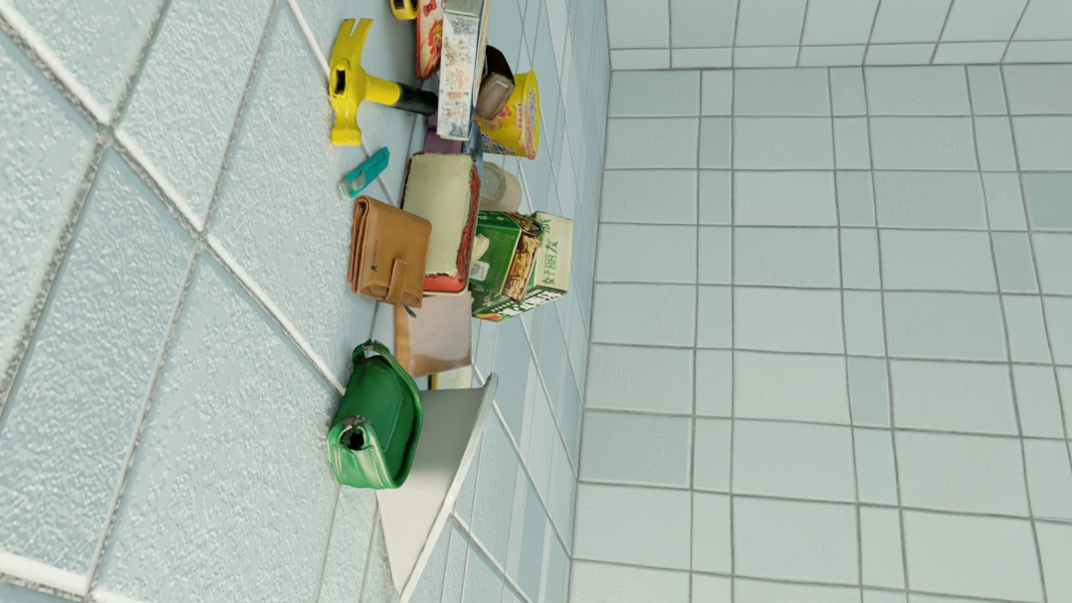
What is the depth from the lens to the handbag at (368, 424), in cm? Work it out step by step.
Edge pixels: (386, 346), (343, 485)
Actual span across the view ≈ 15.0 cm
Apparent span = √((386 − 343)² + (485 − 346)²) = 145 px
Focal length ≈ 910 px
Depth = focal length × actual span ÷ apparent span = 910 × 15.0 ÷ 145 = 94.1 cm
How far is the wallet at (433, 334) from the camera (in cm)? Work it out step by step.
Edge pixels: (433, 293), (432, 374)
Actual span across the view ≈ 10.1 cm
Apparent span = √((433 − 432)² + (374 − 293)²) = 81 px
Depth = focal length × actual span ÷ apparent span = 910 × 10.1 ÷ 81 = 113.5 cm
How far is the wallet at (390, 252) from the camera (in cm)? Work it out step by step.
Edge pixels: (389, 204), (389, 304)
Actual span across the view ≈ 10.9 cm
Apparent span = 304 − 204 = 100 px
Depth = focal length × actual span ÷ apparent span = 910 × 10.9 ÷ 100 = 99.2 cm
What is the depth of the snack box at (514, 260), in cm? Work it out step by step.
Edge pixels: (497, 211), (497, 321)
Actual span across the view ≈ 16.6 cm
Apparent span = 321 − 211 = 110 px
Depth = focal length × actual span ÷ apparent span = 910 × 16.6 ÷ 110 = 137.3 cm
